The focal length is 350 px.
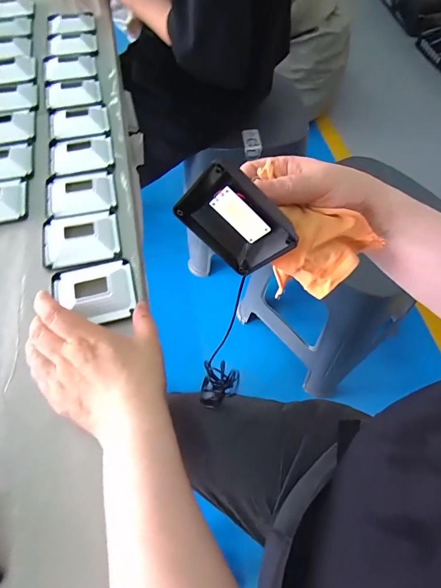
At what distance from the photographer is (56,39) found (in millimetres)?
557

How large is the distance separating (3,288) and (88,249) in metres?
0.092

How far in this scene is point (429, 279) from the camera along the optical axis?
30.4 cm

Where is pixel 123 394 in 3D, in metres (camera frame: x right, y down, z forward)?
(-0.069, 0.072, 0.246)

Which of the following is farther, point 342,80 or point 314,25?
point 342,80

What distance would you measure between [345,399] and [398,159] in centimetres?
158.4

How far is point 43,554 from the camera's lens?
0.243 m

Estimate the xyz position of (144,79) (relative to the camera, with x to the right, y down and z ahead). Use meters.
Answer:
(-0.162, -0.457, 0.735)

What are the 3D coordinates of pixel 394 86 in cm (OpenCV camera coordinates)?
(90.3, -107.5, 178.5)

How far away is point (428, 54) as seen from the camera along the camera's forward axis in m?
2.000

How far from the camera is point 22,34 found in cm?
56.8

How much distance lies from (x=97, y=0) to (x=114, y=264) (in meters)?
0.588

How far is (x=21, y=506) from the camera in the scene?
258mm

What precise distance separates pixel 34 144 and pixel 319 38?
1353 mm

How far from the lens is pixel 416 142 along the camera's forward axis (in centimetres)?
191.5

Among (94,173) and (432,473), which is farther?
(94,173)

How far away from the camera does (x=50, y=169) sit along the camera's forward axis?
428 mm

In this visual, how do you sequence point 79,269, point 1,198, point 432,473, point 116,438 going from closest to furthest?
point 432,473
point 116,438
point 79,269
point 1,198

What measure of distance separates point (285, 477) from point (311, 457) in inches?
1.53

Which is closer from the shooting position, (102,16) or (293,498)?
(293,498)

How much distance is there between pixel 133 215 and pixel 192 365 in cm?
68.5

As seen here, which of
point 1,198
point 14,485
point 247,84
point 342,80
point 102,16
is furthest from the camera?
point 342,80

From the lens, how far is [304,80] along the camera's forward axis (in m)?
1.481
